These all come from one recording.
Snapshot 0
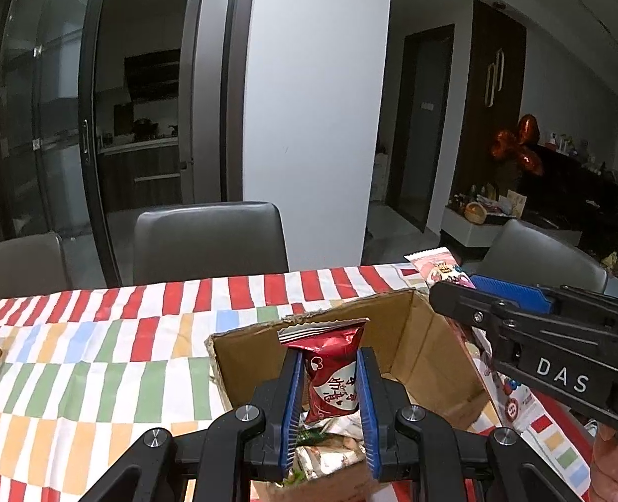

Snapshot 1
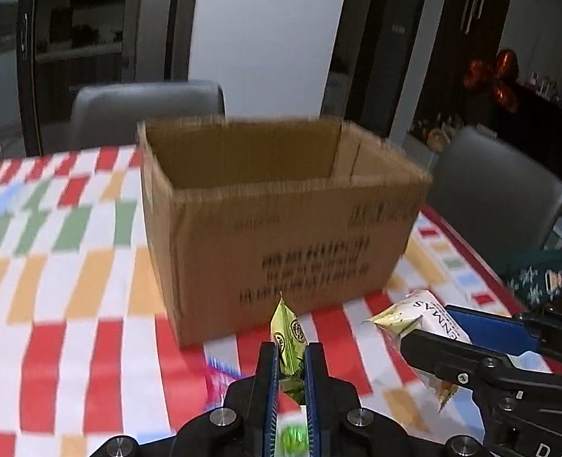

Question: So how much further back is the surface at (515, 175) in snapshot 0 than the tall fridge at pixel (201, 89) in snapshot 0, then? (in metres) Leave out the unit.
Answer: 1.04

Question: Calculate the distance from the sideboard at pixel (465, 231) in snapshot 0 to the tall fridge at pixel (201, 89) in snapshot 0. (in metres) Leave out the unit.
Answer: 2.04

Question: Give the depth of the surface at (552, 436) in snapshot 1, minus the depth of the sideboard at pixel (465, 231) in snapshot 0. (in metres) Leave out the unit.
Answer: -2.10

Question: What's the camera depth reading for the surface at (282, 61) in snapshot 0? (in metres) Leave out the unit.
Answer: 1.08

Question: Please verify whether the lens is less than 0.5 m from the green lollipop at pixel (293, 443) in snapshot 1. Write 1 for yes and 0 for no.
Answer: 1

